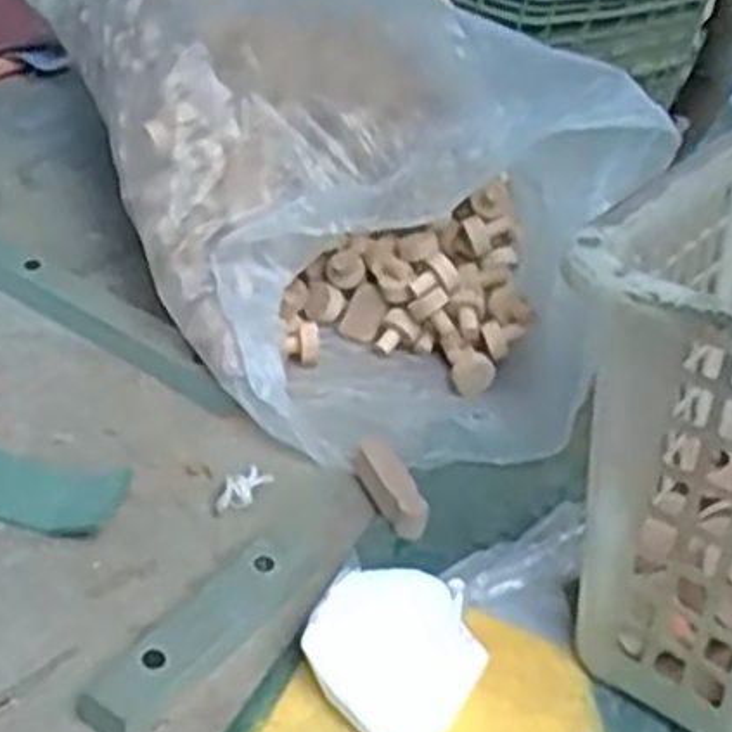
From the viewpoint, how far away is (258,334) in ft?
1.691

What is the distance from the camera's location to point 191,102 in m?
0.550

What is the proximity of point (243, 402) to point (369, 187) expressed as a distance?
113 mm

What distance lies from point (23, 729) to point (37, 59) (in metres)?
0.517

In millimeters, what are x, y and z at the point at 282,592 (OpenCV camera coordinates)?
(-31, 84, 440)

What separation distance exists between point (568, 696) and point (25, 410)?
10.14 inches

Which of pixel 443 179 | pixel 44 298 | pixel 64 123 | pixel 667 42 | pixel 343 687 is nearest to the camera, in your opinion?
pixel 343 687

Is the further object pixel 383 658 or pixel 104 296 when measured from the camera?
pixel 104 296

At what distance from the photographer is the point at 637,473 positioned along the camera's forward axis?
38.4 centimetres

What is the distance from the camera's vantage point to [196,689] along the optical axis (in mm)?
410

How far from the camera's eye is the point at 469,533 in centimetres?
48.3

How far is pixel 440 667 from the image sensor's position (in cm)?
41.4

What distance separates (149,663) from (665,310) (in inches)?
8.04

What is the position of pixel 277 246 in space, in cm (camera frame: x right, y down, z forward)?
(-4.0, -5.4, 53.8)

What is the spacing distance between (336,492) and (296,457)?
2.4 centimetres

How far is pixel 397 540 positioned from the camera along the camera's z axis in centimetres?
47.5

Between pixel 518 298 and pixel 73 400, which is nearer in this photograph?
pixel 73 400

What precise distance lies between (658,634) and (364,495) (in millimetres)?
144

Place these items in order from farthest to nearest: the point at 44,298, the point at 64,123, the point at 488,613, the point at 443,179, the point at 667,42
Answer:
the point at 667,42, the point at 64,123, the point at 44,298, the point at 443,179, the point at 488,613

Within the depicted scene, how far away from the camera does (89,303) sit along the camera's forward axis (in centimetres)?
57.7

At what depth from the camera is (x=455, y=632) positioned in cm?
42.2

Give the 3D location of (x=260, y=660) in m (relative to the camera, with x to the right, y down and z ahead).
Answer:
(-0.038, 0.105, 0.426)

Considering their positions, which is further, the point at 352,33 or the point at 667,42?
the point at 667,42
